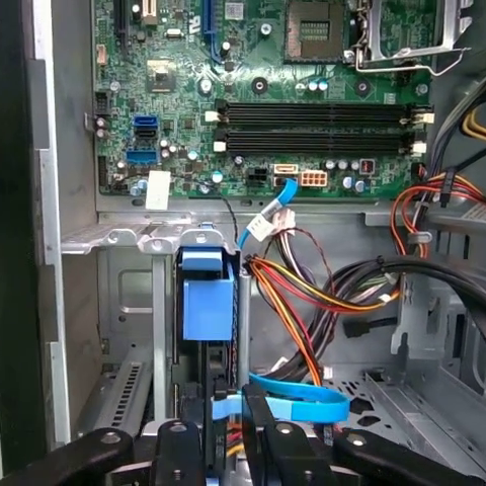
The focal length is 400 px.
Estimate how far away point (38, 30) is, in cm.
14.5
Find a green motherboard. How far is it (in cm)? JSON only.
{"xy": [186, 68], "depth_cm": 28.9}
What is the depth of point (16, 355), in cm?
15.7
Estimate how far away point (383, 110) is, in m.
0.287
